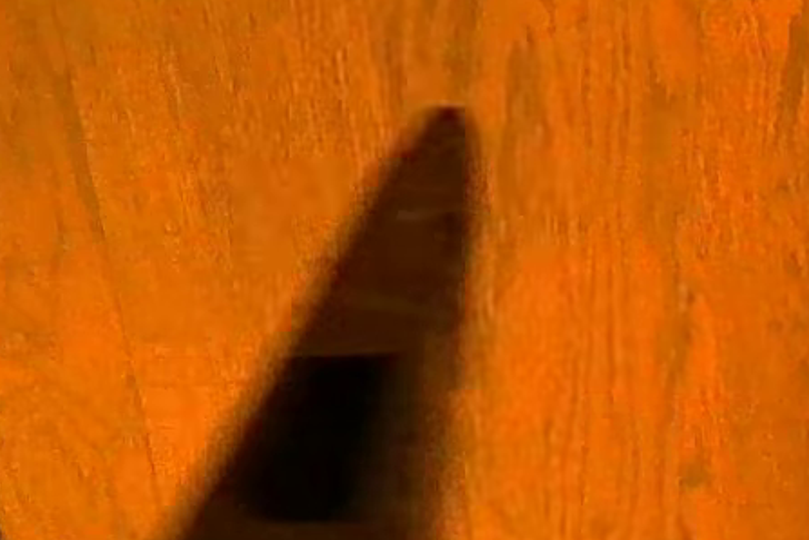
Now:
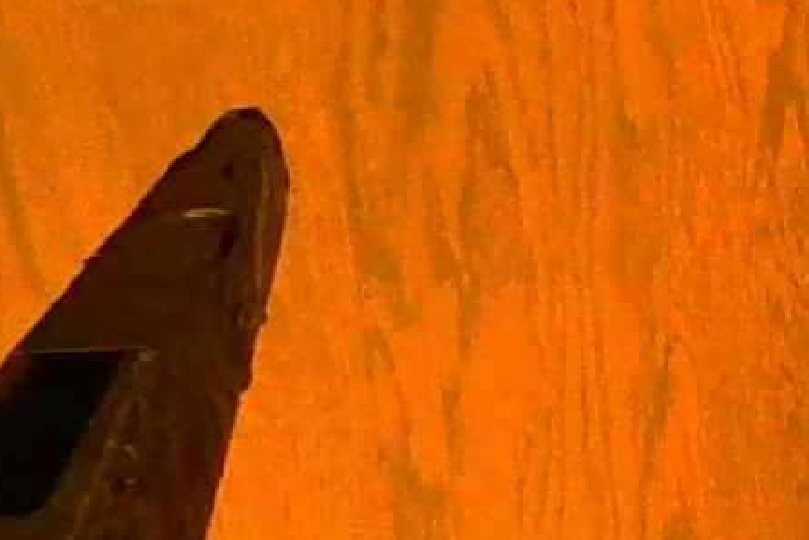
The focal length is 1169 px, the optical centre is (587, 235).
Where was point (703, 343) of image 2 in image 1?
[722, 293]
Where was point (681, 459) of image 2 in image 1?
[699, 404]
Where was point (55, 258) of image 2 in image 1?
[118, 209]
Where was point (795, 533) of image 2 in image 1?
[804, 476]
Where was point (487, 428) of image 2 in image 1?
[518, 373]
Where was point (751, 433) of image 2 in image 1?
[765, 380]
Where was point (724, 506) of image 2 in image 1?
[738, 449]
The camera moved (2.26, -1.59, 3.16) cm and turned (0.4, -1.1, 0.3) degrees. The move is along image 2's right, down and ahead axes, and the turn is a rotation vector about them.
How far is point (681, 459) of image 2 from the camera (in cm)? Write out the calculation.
Match in image 1: (699, 404)
Lens distortion: small
With the camera's turn undone = (699, 404) rotated by (-0.4, 1.1, -0.3) degrees = (723, 412)
Shift in y = 412 - 459 = -47 px
Pixels from centre = 412 - 235 = 177 px
Depth = (focal length · move down - pixels from centre · move ahead) / shift = (1169 · (-1.59) - 177 · 3.16) / (-47) = (-1858.71 - 559.32) / (-47) = -2418.03 / (-47) = 51.4 cm
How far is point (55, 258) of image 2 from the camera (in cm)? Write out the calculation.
Match in image 1: (118, 209)
Lens distortion: small
With the camera's turn undone = (118, 209) rotated by (-0.4, 1.1, -0.3) degrees = (144, 220)
Shift in x = 144 - 55 = 89 px
Pixels from centre = 144 - 587 = -443 px
Depth = (focal length · move right - pixels from centre · move ahead) / shift = (1169 · 2.26 - (-443) · 3.16) / 89 = (2641.94 - (-1399.88)) / 89 = 4041.82 / 89 = 45.4 cm
